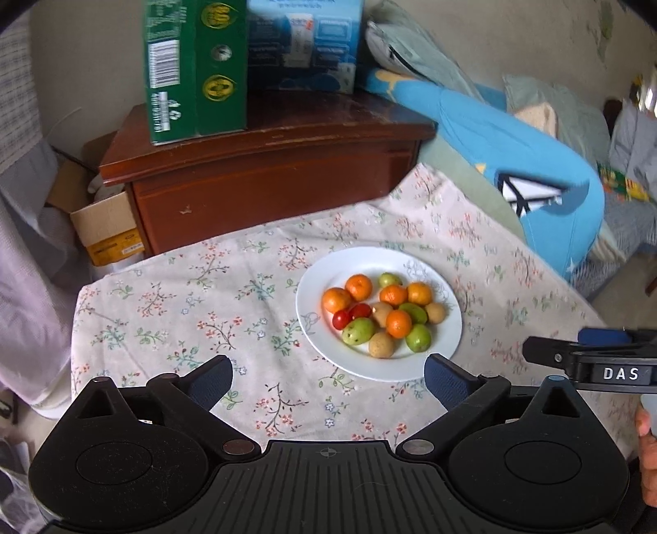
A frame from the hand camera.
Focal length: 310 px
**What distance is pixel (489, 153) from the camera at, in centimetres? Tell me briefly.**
The distance between the lens and pixel (489, 153) is 36.6 centimetres.

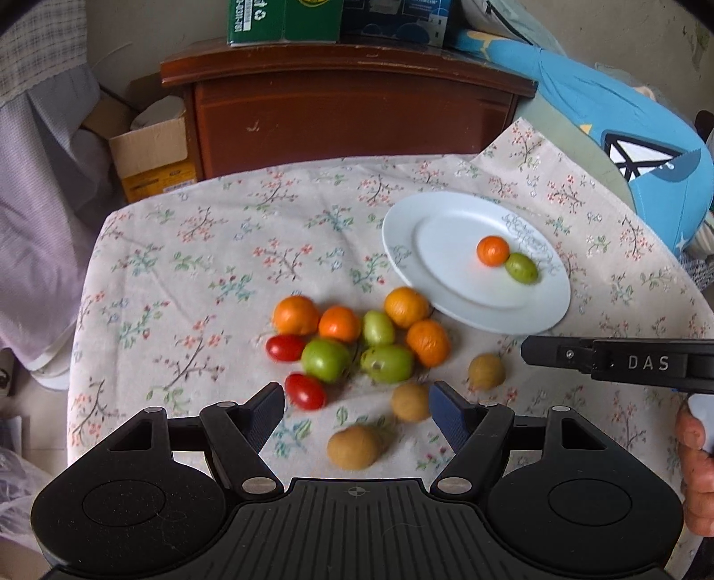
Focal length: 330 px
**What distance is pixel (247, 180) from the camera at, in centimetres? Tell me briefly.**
The distance between the lens and pixel (247, 180) is 36.1 centimetres.

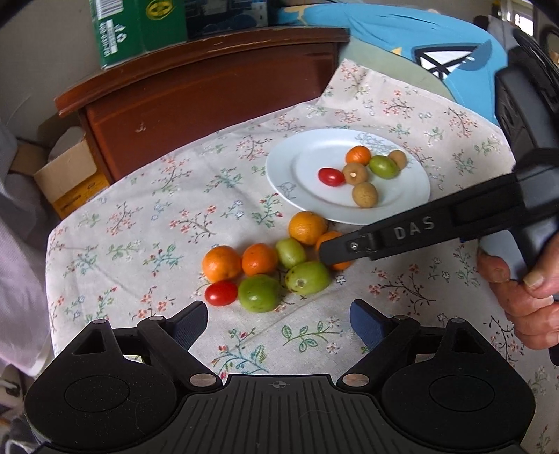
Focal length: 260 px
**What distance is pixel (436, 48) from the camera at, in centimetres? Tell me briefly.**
The distance between the lens and pixel (436, 48) is 26.1 centimetres.

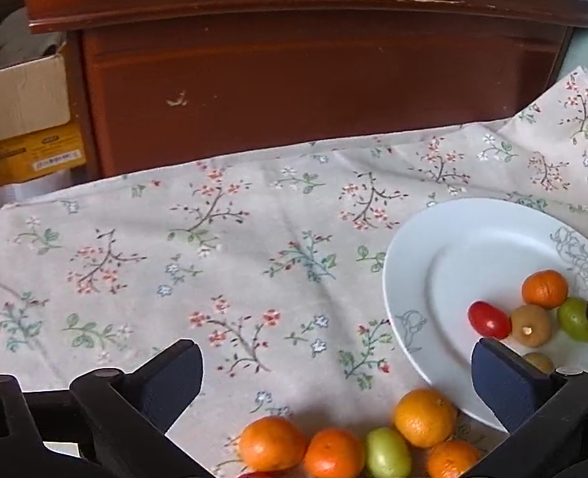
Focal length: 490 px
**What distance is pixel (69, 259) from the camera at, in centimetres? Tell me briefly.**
The distance between the lens and pixel (69, 259) is 32.0 centimetres.

